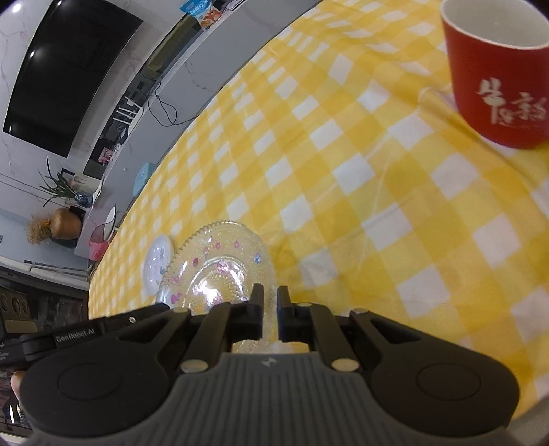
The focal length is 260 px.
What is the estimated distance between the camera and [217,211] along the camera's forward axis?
1.079 feet

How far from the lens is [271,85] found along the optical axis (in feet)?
1.106

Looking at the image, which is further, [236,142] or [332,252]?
[236,142]

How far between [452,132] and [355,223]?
4.47 inches

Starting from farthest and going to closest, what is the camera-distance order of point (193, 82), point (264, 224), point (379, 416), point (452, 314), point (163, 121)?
point (163, 121) → point (193, 82) → point (264, 224) → point (452, 314) → point (379, 416)

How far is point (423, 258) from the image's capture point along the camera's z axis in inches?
6.16

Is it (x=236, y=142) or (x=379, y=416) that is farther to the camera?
(x=236, y=142)

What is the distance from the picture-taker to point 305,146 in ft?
0.852

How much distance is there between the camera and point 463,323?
0.124m

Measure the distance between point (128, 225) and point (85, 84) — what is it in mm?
1495

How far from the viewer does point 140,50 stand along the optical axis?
4.159 feet

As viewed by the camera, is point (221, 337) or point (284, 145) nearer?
point (221, 337)

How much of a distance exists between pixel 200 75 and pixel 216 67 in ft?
0.376

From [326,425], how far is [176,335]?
55 mm

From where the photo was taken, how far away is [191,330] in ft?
0.280

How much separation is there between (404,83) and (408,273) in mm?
170

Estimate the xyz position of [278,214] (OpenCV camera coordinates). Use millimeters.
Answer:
(7, -17, 259)

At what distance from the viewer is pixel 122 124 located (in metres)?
1.619

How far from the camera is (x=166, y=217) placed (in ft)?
1.417

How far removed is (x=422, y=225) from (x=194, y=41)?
1.836 metres

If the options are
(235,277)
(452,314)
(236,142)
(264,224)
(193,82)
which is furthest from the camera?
(193,82)

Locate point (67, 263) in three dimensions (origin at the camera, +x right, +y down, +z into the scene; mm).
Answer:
(-2225, 348, 2145)

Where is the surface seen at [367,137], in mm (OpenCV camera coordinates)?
(88, -85, 213)
